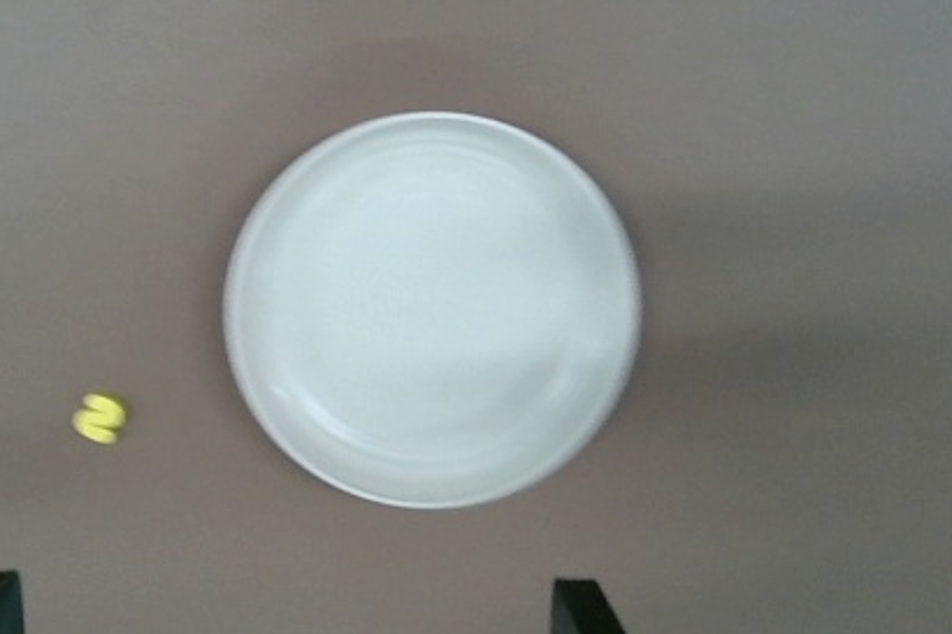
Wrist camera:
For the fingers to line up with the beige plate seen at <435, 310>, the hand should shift 5.5 cm to the right.
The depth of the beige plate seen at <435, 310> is 45.8 cm.
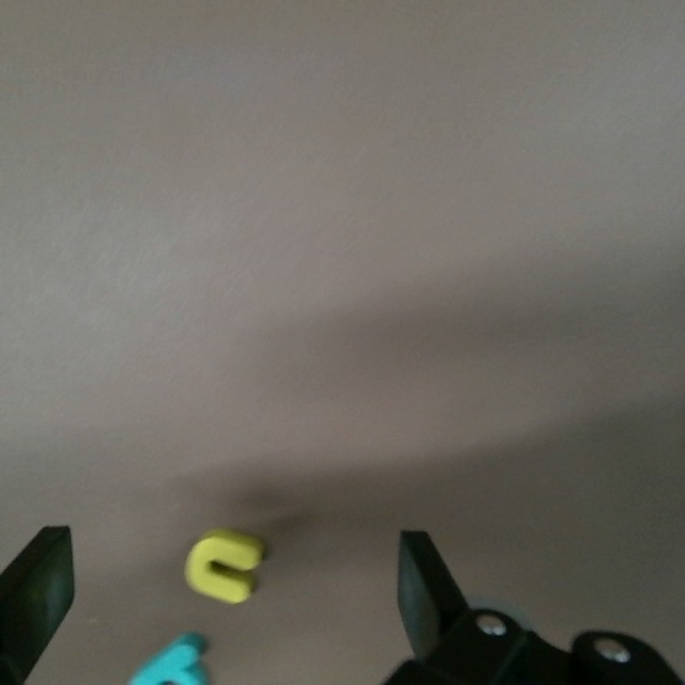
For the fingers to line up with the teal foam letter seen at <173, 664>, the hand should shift 2.9 cm to the left.
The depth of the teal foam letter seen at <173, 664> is 21.3 cm.
